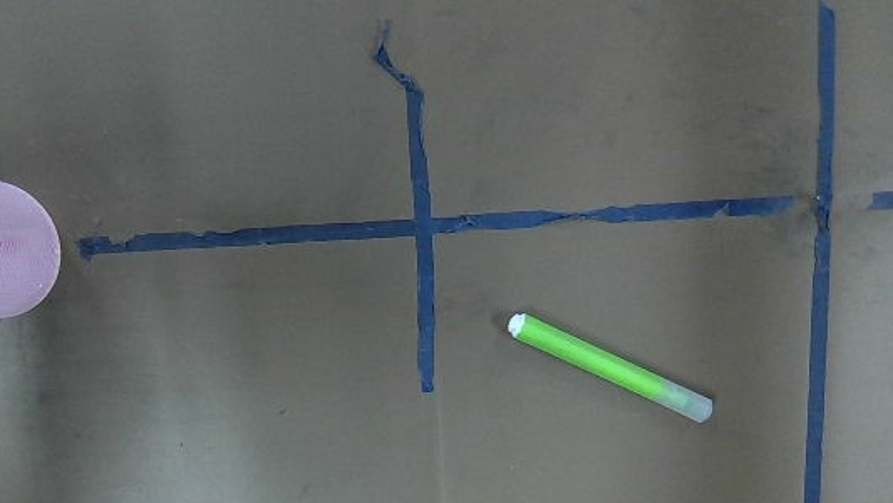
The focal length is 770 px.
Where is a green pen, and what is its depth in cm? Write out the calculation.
Pixel: (530, 329)
Edges: (509, 321), (711, 413)
Span in the image = √((711 - 509)² + (413 - 321)²) = 222 px
Physical span ≈ 13.5 cm
Depth = focal length × physical span / span in the image = 770 × 13.5 / 222 = 46.8 cm
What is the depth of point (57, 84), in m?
0.456
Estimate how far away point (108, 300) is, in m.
0.476
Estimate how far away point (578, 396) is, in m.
0.481
